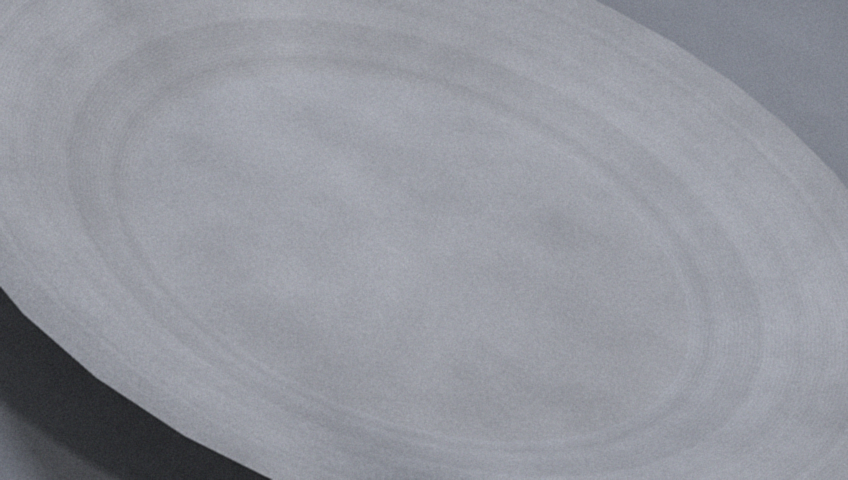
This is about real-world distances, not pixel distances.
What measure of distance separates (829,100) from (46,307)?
0.27m

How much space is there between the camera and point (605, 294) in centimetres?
44.1

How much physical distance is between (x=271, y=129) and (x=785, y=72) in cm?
17.5

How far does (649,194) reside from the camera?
0.47 meters

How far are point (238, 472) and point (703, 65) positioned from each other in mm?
192

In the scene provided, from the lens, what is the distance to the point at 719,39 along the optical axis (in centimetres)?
56.7

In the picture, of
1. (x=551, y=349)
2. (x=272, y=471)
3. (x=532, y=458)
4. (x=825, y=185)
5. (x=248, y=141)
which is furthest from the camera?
(x=825, y=185)

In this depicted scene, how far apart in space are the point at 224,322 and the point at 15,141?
5.6 centimetres

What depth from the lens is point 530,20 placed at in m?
0.51

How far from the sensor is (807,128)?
540 mm

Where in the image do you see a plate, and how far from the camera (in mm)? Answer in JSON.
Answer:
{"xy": [425, 239], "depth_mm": 436}

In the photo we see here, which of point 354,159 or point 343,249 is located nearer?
point 343,249

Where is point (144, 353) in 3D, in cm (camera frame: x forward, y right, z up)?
(36.1, -4.9, -2.0)

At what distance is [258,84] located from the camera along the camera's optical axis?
0.47m

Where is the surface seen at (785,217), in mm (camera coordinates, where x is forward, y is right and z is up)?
(469, 83, 5)

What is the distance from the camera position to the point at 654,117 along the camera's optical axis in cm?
49.2

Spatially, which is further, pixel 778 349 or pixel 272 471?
pixel 778 349

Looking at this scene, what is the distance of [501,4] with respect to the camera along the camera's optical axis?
19.95 inches
